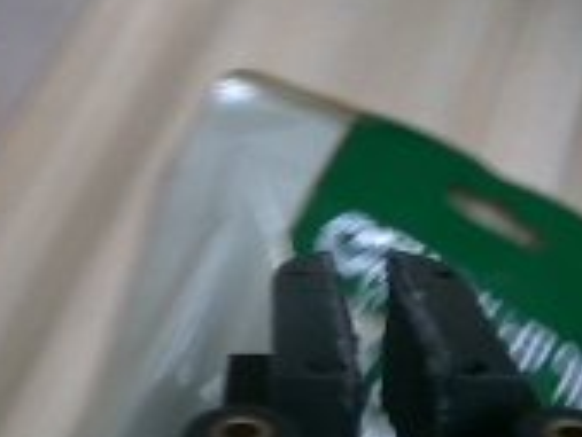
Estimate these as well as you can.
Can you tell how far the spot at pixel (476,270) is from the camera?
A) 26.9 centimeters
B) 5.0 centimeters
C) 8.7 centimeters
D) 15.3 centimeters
D)
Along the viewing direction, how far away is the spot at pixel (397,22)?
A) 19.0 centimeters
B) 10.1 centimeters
A)
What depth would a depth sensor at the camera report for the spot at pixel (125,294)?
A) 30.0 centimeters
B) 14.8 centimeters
B)
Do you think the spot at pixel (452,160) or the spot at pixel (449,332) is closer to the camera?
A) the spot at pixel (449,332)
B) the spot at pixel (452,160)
A)
